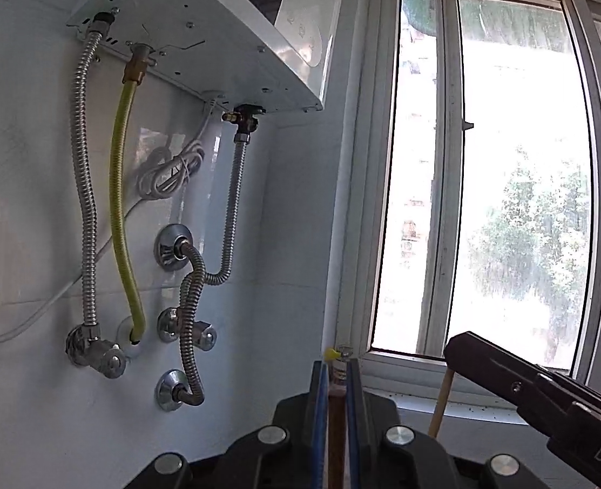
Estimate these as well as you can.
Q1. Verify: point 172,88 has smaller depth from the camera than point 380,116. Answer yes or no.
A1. Yes

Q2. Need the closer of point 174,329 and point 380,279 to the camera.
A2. point 174,329

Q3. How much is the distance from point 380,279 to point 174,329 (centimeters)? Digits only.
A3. 39.4

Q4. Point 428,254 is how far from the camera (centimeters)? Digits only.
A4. 60.4

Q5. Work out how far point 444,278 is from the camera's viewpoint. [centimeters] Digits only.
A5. 59.1

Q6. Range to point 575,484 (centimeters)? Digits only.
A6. 32.6

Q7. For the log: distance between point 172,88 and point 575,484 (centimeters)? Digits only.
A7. 93.7

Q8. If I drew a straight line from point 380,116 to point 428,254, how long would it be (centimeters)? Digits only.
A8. 29.4

